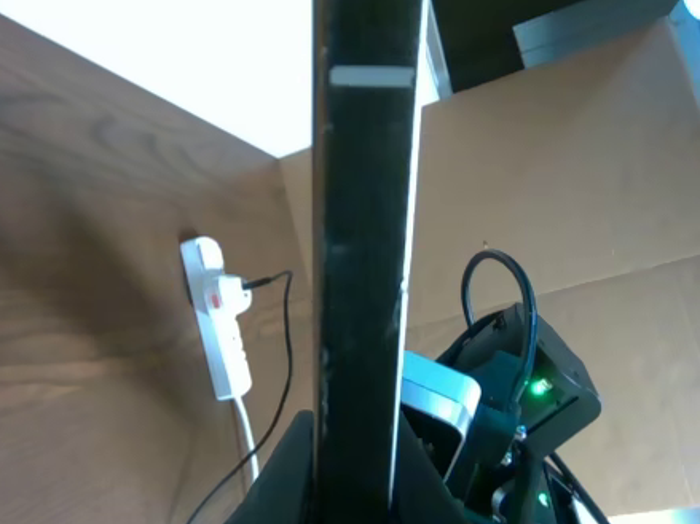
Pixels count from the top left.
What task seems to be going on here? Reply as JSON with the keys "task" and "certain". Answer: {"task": "unclear; a long black bar is close to the camera, possibly being held or moved by the gripper", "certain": false}
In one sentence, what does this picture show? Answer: A long black bar runs down the middle of the view, with a white power strip on a brown wood-patterned surface to its left and a dark robotic device with green lights at the lower right.
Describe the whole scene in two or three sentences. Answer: A tall, glossy black bar with a small grey stripe near its top stands in the centre, in front of brown surfaces and a bright white area at the upper left. To its left is a white power strip with a white plug in it and a black cable leading away. At the lower right is dark machinery with a looped black cable and green lights, next to a silvery-blue rounded part.
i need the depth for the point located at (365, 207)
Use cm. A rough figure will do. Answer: around 6 cm
